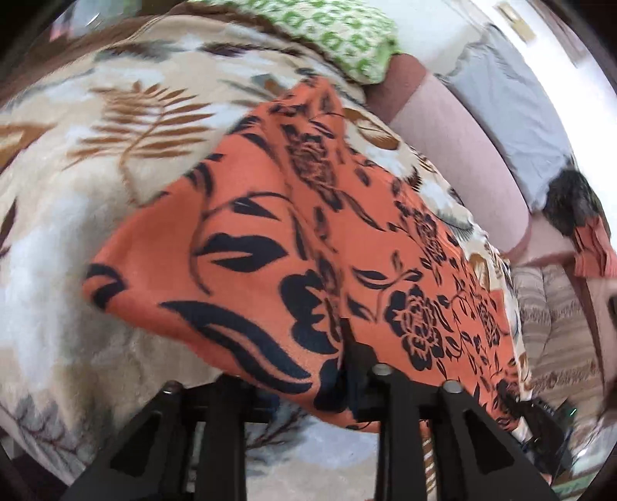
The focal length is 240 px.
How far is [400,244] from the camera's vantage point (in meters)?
0.201

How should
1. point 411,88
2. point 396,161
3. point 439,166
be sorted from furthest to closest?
point 439,166 > point 411,88 > point 396,161

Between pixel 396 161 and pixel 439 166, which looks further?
pixel 439 166

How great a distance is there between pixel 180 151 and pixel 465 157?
2.181 feet

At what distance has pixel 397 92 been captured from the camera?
0.436 metres

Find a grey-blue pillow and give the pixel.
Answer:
(516,108)

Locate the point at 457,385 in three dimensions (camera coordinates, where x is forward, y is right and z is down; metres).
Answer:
(0.064, 0.053, 0.043)

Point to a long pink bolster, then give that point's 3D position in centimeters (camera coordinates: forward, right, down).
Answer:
[474, 154], at (48.3, 46.5, -30.8)

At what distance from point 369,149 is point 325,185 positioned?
206 millimetres

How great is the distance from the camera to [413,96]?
16.91 inches

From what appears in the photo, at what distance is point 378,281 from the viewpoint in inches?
6.45

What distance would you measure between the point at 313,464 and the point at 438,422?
0.088m

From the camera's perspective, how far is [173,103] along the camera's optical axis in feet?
0.502

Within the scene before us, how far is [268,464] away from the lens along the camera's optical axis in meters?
0.091

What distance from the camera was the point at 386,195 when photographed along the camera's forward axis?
0.753ft

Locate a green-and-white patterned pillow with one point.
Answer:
[338,34]

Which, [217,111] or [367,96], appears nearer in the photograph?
[217,111]

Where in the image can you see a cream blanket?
(77, 246)

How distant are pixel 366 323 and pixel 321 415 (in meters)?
0.075

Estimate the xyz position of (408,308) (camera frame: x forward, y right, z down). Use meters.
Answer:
(0.169, 0.078, 0.034)

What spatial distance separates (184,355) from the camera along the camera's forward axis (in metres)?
0.095
